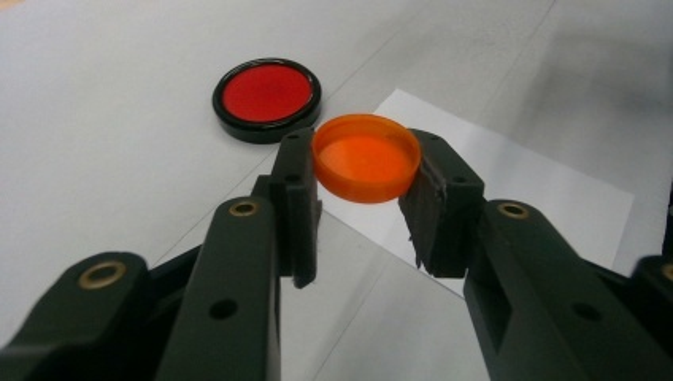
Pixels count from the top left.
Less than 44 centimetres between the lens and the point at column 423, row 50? yes
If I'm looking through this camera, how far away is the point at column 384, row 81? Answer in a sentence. That's 24.4 centimetres.
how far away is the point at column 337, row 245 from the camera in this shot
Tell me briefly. Maybe 17.2 centimetres.
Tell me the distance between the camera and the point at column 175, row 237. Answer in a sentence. It's 17.3 centimetres away.
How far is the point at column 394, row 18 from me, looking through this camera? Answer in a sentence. It's 29.1 centimetres away.
